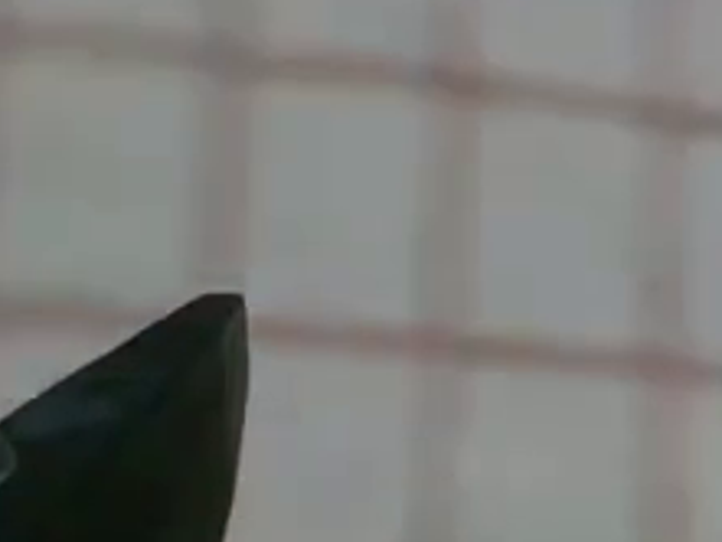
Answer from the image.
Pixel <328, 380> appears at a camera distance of 250 millimeters.
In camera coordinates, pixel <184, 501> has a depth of 90 millimeters.
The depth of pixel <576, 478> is 256 millimeters.
